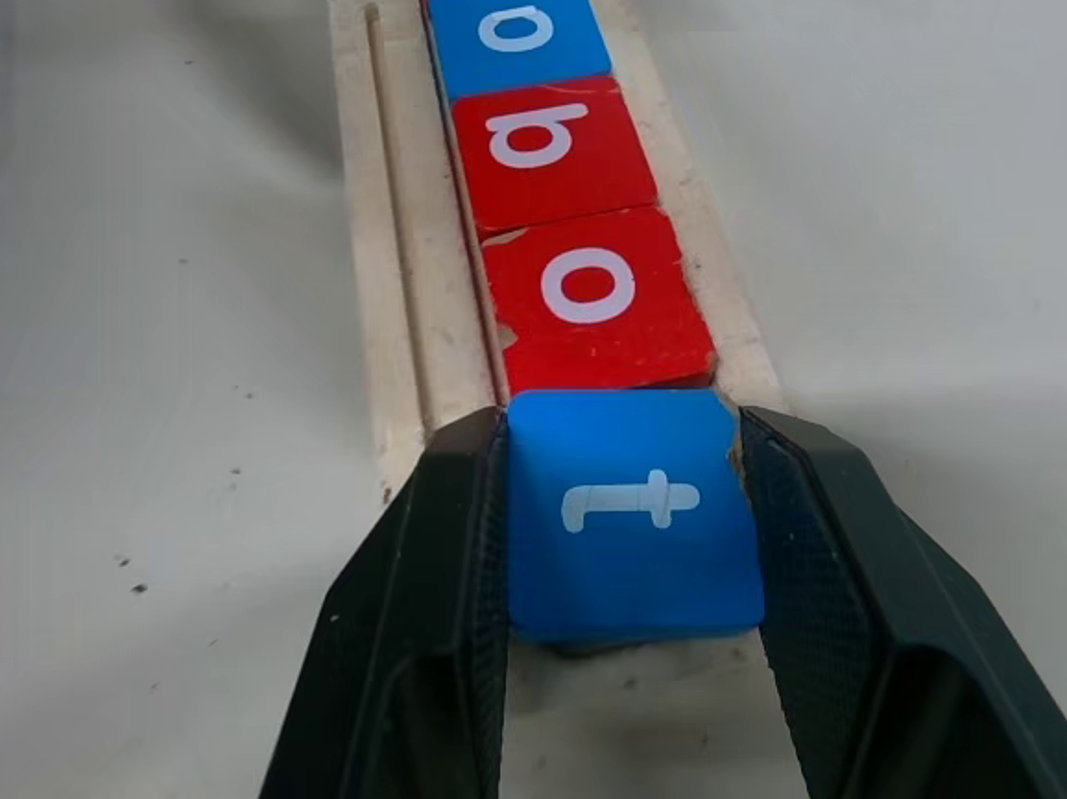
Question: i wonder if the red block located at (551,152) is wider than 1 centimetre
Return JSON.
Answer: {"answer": true}

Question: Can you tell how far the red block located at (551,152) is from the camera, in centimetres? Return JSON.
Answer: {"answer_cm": 11.5}

